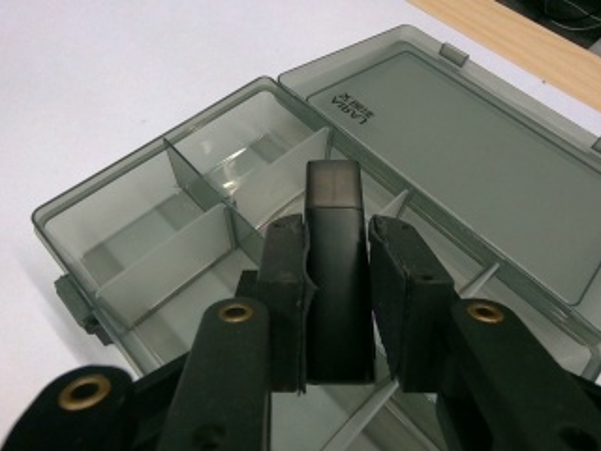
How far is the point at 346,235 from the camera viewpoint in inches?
3.56

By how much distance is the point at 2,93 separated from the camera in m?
0.255

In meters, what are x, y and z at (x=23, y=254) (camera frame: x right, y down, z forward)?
(-0.136, 0.014, 0.201)

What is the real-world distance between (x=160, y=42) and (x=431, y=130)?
0.641 ft

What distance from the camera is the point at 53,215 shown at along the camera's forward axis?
169mm

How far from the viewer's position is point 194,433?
46 millimetres

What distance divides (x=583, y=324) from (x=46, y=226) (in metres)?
0.215

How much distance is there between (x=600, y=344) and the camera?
0.150 metres

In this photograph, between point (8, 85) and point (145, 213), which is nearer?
point (145, 213)

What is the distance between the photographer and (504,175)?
236 mm

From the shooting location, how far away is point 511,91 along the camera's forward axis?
26.6 cm

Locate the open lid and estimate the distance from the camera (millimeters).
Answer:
(489, 179), 234 millimeters

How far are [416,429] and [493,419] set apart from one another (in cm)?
13.3

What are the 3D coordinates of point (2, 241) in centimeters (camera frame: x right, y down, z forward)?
(-14.9, 0.8, 20.4)

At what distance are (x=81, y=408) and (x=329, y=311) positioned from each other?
0.047 meters

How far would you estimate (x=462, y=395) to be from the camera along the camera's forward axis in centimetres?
6.4

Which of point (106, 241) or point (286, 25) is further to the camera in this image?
point (286, 25)

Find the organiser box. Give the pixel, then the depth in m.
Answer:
[141,235], 0.209 m

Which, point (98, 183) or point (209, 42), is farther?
point (209, 42)
